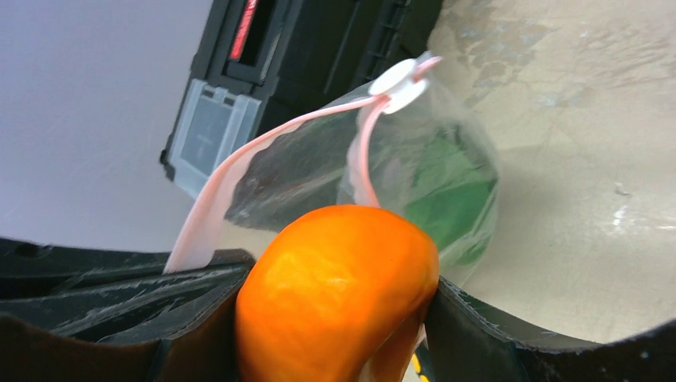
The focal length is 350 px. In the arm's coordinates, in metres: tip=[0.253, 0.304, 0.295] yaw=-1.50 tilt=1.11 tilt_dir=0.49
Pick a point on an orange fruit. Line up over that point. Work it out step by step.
Orange fruit: at (339, 288)
Going straight down, the gripper lands at: (511, 274)
Error right in the picture ≈ 0.035 m (as if seen from straight overhead; perspective puts the point's pixel left of the landing spot)
Error up in the picture ≈ -0.001 m
Picture right, in the arm's axes = (cos(yaw), sin(yaw)) = (cos(-1.50), sin(-1.50)) = (0.071, -0.997)
Picture up, in the arm's axes = (-sin(yaw), cos(yaw)) = (0.997, 0.071)
Move = error right * picture right + error up * picture up = 0.035 * (0.071, -0.997) + (-0.001) * (0.997, 0.071) = (0.001, -0.035) m
New position = tip + move = (0.253, 0.304) + (0.001, -0.035) = (0.254, 0.269) m
Length of the move = sqrt(0.001^2 + (-0.035)^2) = 0.035 m
Lined up before the move (within 0.02 m)? 0.035 >= 0.02, so no
